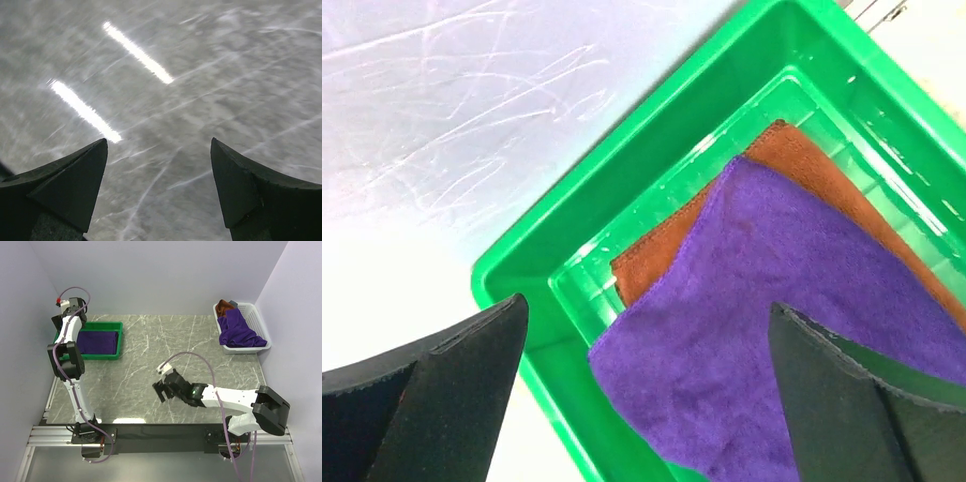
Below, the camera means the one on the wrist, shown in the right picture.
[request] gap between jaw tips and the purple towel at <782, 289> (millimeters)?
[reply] 102mm
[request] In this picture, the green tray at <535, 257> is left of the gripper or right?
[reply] left
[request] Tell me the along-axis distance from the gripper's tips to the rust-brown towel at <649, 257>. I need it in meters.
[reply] 0.084m
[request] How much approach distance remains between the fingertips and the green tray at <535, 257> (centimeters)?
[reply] 9.0cm
